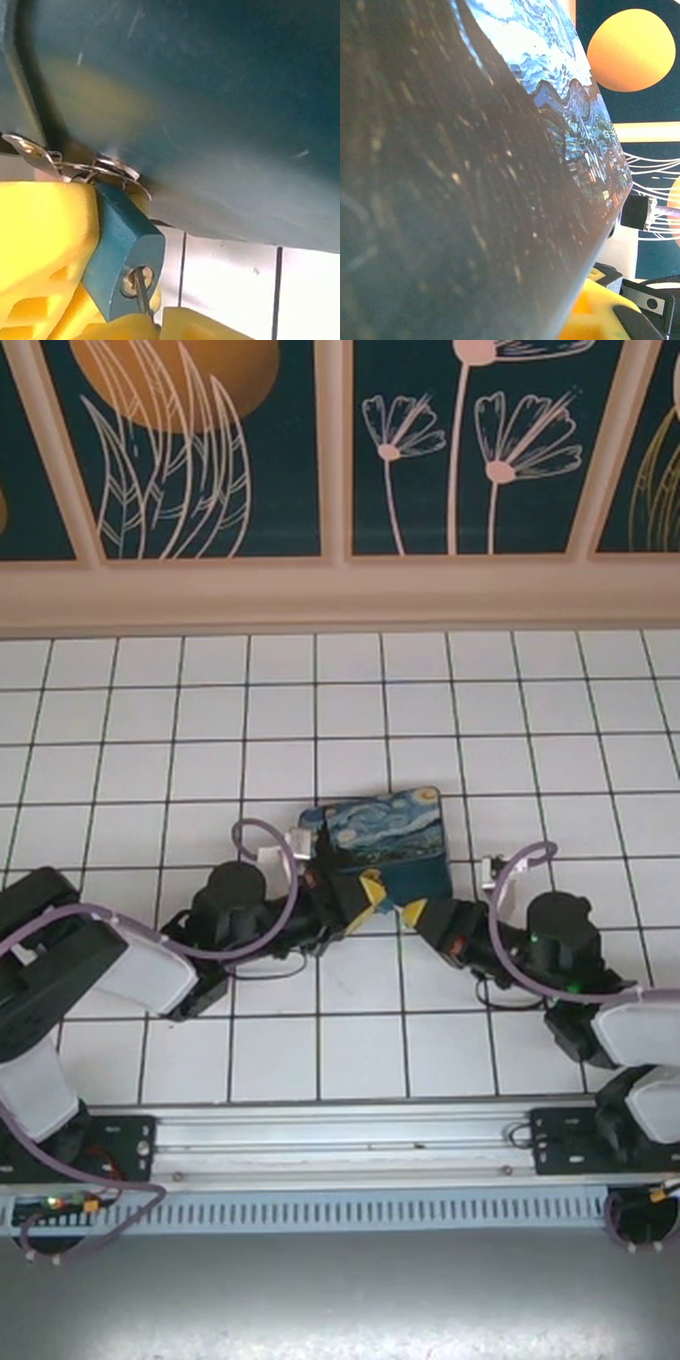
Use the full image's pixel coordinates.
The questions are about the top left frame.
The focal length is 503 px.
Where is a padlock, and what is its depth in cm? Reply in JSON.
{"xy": [126, 247], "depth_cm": 10.7}
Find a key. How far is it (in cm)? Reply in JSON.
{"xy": [141, 283], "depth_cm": 10.9}
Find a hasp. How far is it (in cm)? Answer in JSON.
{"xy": [34, 153], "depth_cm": 11.6}
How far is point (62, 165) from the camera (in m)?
0.117
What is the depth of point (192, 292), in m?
0.295
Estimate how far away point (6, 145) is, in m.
0.194
